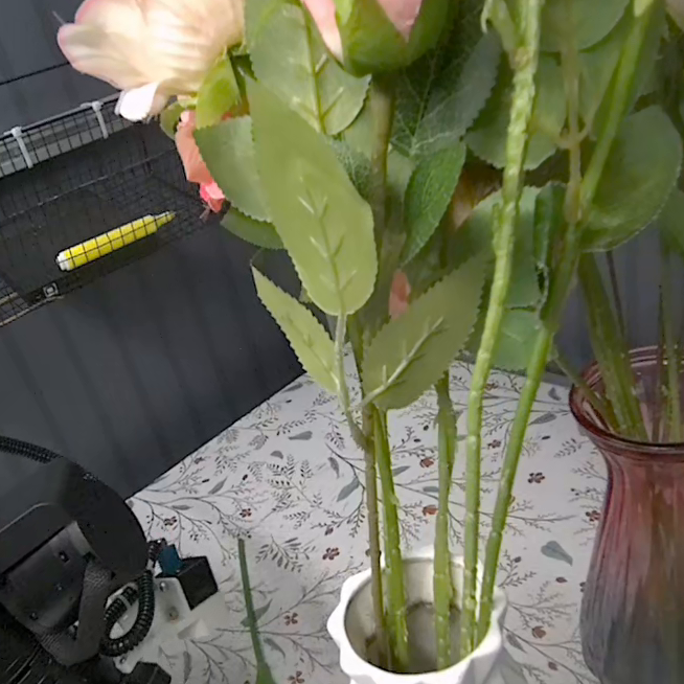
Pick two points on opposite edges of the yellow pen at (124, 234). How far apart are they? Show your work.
Physical size ≈ 11.9 cm
Edges: (57, 265), (173, 212)
Apparent size = √((173 − 57)² + (265 − 212)²) = 128 px
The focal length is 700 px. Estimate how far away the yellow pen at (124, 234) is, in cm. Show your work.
Distance = focal length × physical size ÷ apparent size = 700 × 11.9 ÷ 128 = 65.1 cm
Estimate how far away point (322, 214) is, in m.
0.21
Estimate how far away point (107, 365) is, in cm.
85.0
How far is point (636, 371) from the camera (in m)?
0.42
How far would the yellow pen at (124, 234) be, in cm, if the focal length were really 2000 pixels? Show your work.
Distance = focal length × physical size ÷ apparent size = 2000 × 11.9 ÷ 128 = 185.9 cm
